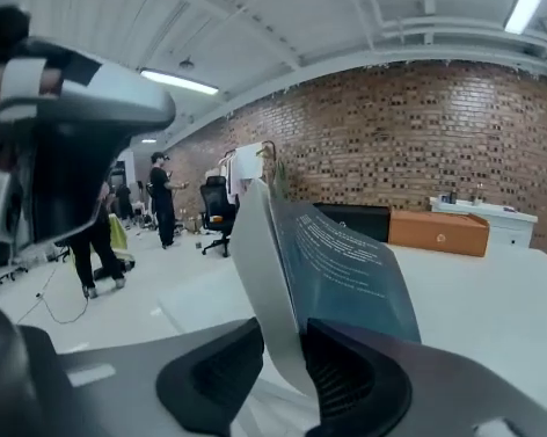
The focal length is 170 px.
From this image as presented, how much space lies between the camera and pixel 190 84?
2044mm

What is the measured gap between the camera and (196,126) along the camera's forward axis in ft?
12.937

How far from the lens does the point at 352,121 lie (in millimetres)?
1900

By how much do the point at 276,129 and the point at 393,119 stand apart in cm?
165.0

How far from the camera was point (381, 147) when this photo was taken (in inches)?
68.93

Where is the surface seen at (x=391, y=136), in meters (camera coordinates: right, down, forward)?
(1.303, -0.959, 1.660)

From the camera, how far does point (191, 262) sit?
2.297m

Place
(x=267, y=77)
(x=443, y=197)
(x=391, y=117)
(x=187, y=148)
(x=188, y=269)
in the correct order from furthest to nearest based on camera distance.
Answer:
(x=187, y=148)
(x=267, y=77)
(x=188, y=269)
(x=391, y=117)
(x=443, y=197)

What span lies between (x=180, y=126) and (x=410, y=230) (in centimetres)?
547.6

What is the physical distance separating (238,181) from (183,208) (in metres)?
3.228

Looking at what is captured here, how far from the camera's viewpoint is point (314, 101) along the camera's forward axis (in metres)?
2.152

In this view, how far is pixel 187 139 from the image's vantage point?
434.0 cm

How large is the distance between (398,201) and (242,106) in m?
2.953

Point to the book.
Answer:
(351,272)

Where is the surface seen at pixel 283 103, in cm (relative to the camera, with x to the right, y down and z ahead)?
(12.9, -175.5, 245.3)

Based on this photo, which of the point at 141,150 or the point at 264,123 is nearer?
the point at 264,123

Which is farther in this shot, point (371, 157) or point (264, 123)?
point (264, 123)

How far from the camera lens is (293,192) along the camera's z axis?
8.511 feet
